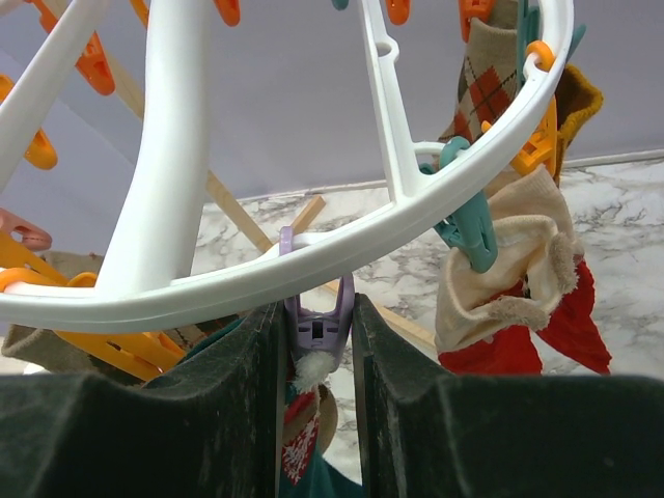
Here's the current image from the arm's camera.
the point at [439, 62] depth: 20.2 inches
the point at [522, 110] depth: 5.2 inches
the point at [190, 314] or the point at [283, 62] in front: the point at [190, 314]
